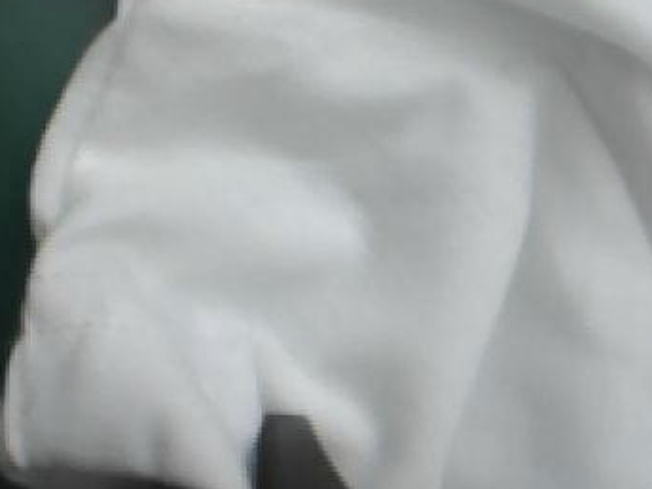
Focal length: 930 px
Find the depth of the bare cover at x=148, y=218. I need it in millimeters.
The bare cover at x=148, y=218 sits about 113 mm away.
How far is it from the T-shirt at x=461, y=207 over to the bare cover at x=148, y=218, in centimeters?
Close to 4.0 cm.
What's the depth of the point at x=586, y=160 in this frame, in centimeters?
The depth is 13.5 cm.
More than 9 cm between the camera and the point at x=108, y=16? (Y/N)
Y
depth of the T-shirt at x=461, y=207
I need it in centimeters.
Somewhere near 12.3 cm.
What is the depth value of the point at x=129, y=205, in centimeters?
About 11.3 cm from the camera.
